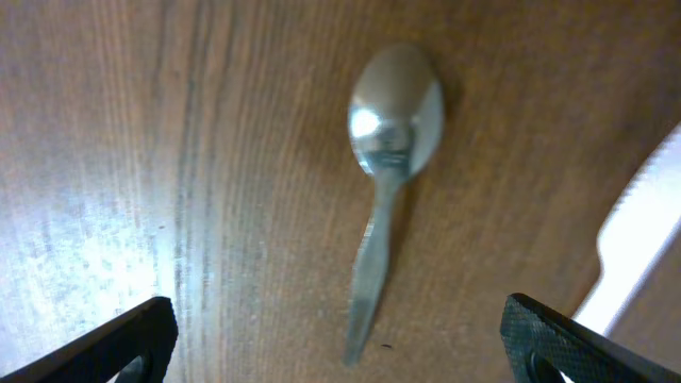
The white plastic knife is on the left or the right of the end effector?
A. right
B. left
A
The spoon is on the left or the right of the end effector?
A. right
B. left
A
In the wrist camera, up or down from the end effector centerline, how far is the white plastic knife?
3 millimetres up
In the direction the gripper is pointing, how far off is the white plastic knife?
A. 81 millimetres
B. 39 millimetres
B
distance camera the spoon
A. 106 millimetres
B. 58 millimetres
A
